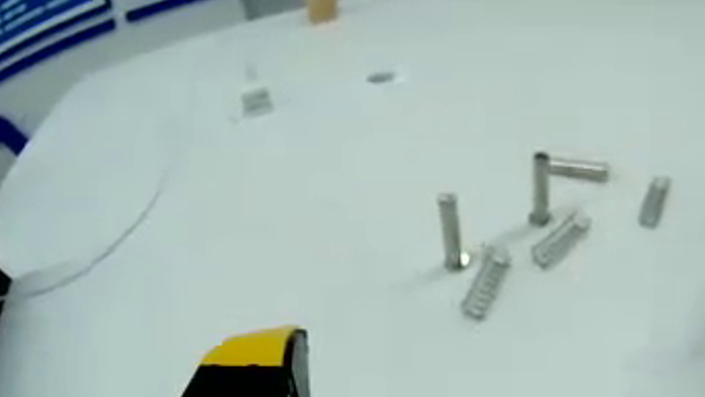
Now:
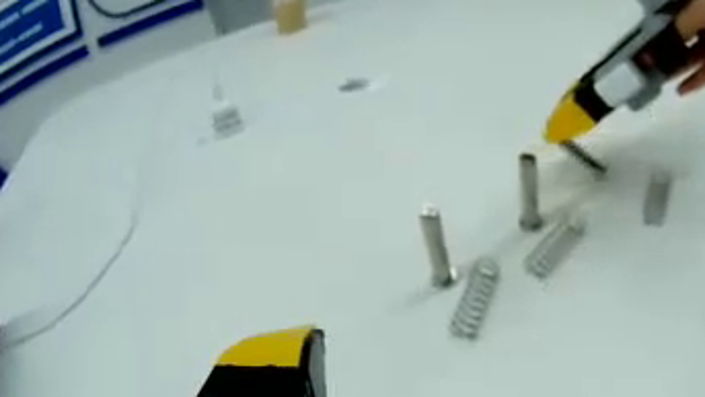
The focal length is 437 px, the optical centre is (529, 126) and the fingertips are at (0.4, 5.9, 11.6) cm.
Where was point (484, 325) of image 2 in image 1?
[492, 308]
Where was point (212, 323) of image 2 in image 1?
[229, 293]
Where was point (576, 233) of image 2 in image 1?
[581, 230]
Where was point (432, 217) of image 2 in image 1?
[449, 202]
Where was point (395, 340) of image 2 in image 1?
[403, 317]
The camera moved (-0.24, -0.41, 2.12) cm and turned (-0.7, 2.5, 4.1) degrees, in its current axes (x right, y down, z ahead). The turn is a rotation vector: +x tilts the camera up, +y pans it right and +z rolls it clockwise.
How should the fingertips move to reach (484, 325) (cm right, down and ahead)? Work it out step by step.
Match in image 1: (492, 308)
Lens distortion: too large to triangulate
Estimated depth ≈ 23.0 cm
Right of the camera ≈ -2.6 cm
Down from the camera ≈ 11.4 cm
Offset = (right, down, depth) - fingertips = (-2.6, 11.4, 23.0) - (0.4, 5.9, 11.6) = (-3.0, 5.5, 11.4) cm
Between the fingers? no
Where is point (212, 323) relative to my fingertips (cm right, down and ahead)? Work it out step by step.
Match in image 1: (229, 293)
Lens distortion: too large to triangulate
Estimated depth ≈ 21.1 cm
Right of the camera ≈ -21.0 cm
Down from the camera ≈ 13.1 cm
Offset = (right, down, depth) - fingertips = (-21.0, 13.1, 21.1) - (0.4, 5.9, 11.6) = (-21.4, 7.2, 9.5) cm
Between the fingers? no
